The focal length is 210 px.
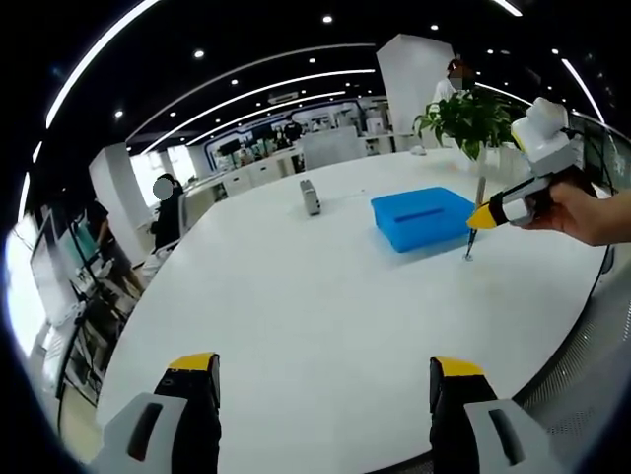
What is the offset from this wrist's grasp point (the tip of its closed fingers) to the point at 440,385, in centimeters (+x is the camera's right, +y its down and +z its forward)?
(4.7, -0.1, -4.5)

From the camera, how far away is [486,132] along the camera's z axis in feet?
1.45

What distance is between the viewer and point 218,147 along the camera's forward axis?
4.27 m

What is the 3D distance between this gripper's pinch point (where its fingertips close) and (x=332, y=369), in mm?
93

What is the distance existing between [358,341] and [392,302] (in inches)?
2.60

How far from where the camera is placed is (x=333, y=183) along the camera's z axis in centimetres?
72.1

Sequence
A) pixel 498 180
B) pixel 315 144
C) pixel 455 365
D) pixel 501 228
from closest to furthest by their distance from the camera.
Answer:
pixel 455 365
pixel 501 228
pixel 498 180
pixel 315 144

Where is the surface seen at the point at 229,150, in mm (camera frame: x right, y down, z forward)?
(-2370, -2543, 4170)

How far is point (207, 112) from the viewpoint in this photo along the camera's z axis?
3.16m

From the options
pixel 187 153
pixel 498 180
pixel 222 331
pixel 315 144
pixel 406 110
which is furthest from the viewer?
pixel 187 153

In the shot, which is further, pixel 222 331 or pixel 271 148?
pixel 271 148

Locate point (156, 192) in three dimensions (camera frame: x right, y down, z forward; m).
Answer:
(-1.444, -0.540, 1.258)

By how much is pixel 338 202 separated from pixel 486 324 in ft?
1.51

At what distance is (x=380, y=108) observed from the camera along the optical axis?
407.8 cm

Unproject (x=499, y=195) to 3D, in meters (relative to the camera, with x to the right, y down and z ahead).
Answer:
(0.202, -0.072, 0.176)

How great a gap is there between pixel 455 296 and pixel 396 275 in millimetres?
88

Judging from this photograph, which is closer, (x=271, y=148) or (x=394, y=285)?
(x=394, y=285)

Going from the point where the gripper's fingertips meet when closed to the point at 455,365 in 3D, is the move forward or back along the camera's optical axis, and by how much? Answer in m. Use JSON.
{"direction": "back", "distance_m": 0.034}

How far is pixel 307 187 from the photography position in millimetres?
499

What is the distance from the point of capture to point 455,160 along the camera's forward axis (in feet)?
2.49

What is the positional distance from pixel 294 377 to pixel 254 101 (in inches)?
231.18

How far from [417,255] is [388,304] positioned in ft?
0.35

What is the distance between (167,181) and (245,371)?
180.0 cm

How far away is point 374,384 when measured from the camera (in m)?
0.17

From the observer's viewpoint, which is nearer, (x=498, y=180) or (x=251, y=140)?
(x=498, y=180)

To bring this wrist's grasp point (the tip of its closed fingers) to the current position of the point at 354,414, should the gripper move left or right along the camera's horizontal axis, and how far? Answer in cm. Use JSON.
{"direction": "right", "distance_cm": 2.0}

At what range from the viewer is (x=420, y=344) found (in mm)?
187
